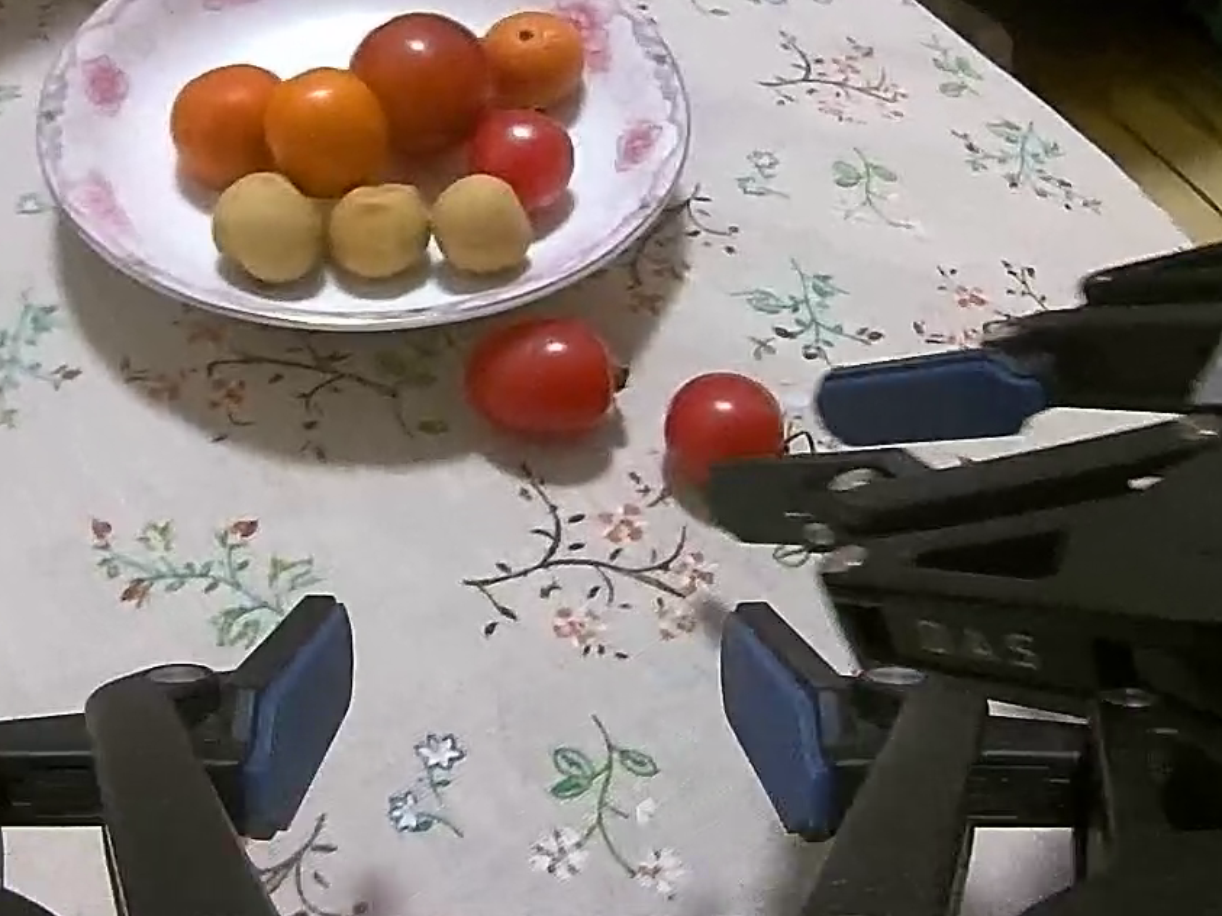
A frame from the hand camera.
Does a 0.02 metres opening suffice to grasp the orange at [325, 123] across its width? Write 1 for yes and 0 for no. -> 0
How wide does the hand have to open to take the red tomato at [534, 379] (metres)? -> 0.04 metres
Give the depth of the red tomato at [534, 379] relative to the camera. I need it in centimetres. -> 25 centimetres
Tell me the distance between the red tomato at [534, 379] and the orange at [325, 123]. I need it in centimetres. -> 9 centimetres
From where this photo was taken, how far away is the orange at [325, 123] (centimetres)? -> 27 centimetres
